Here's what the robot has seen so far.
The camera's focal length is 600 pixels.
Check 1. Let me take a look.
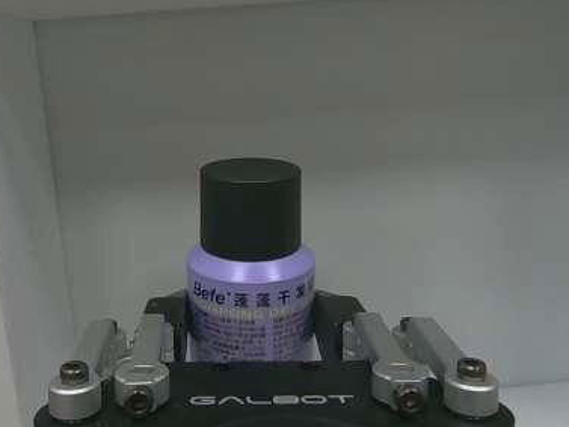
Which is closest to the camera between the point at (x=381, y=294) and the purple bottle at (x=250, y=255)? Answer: The purple bottle at (x=250, y=255) is closer.
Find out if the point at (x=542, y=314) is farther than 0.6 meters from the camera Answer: No
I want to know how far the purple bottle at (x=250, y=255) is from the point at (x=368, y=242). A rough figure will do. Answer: It's about 0.12 meters.
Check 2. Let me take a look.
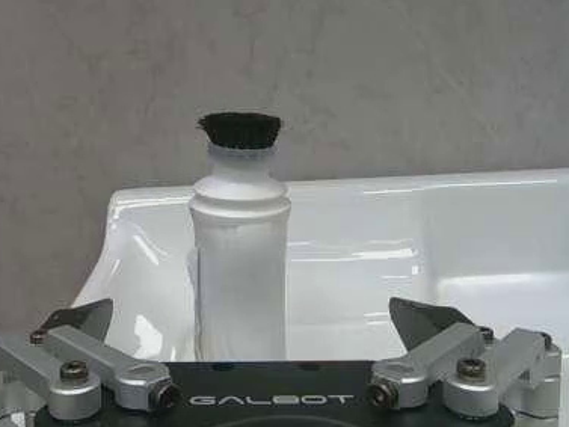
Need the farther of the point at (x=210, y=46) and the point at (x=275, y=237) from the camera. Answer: Looks like the point at (x=210, y=46).
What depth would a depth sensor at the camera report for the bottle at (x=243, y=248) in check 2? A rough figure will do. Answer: About 0.22 meters.
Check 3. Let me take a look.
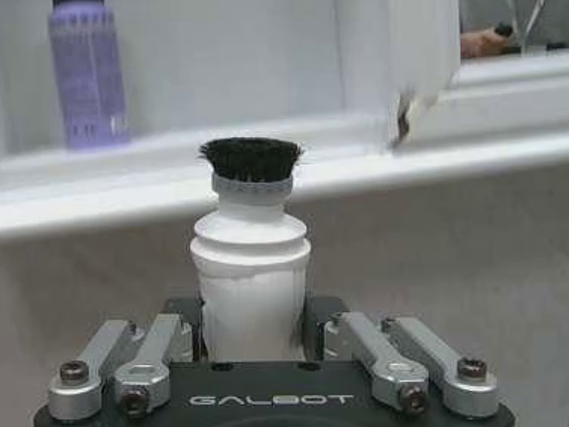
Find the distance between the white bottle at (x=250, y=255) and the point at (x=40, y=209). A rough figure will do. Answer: 0.20 meters
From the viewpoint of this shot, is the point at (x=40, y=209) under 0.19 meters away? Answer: No
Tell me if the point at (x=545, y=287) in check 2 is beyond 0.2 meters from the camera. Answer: Yes
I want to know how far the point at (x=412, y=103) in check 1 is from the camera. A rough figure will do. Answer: The point at (x=412, y=103) in check 1 sits about 0.29 meters away.
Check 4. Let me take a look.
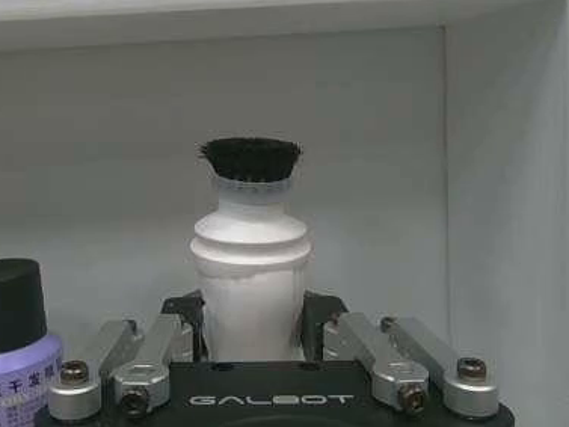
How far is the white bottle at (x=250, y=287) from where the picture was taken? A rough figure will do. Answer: Its depth is about 0.20 meters.
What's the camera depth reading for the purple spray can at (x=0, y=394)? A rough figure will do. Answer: Close to 0.20 meters.
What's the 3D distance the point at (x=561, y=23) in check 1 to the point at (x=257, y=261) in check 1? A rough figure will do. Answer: Around 0.20 meters.
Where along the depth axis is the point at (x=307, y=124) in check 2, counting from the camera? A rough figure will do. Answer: Somewhere near 0.42 meters.
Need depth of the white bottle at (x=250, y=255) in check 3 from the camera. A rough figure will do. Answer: Estimated at 0.19 meters.
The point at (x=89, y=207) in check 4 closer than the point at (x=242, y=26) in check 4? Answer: No
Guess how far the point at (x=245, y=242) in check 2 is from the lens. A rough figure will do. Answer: About 0.22 meters.
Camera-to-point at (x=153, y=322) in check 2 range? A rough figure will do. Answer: Approximately 0.35 meters.
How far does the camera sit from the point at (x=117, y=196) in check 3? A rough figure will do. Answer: Estimated at 0.35 meters.
